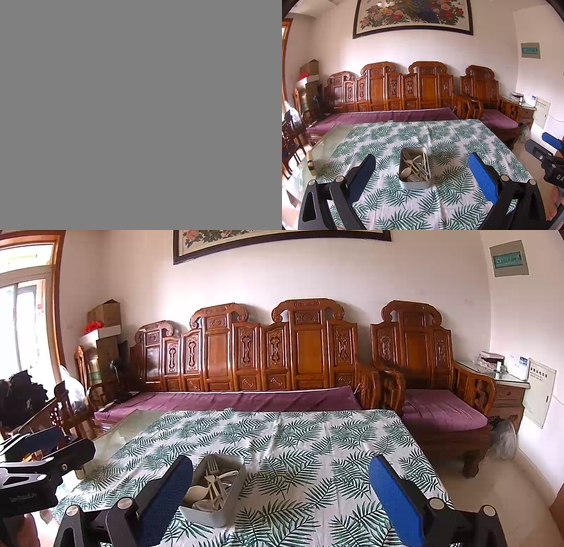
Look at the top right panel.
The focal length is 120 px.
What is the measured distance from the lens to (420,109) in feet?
5.077

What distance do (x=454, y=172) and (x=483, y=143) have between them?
12.66 inches

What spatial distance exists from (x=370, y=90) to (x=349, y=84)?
1.301 feet

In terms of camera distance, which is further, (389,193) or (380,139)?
(380,139)

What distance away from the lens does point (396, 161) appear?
0.522 m

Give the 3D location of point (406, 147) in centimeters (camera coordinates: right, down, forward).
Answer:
(-8.1, 15.8, 54.1)

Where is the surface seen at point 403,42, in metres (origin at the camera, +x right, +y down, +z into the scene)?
(-0.261, -1.008, 1.355)

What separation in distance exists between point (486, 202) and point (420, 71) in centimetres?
151.5

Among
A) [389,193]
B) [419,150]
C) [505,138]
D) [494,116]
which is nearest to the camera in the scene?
[389,193]

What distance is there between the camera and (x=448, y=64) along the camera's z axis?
149.7 cm

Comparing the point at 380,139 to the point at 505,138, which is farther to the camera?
the point at 505,138

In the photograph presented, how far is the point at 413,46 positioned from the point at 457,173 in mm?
1547

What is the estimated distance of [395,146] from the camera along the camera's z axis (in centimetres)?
62.8

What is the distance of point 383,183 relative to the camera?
0.391 m

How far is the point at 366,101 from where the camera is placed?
1488 millimetres

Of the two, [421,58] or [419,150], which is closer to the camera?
[419,150]

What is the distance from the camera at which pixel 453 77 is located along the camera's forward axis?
1554 mm

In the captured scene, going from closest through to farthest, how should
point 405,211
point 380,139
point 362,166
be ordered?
1. point 362,166
2. point 405,211
3. point 380,139

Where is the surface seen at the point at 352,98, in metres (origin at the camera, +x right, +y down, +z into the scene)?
(-1.041, -0.261, 1.470)

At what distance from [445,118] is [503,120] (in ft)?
2.409

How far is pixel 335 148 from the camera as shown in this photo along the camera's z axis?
1.836 feet

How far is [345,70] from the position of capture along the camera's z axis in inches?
55.21

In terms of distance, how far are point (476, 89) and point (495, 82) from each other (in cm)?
40.2
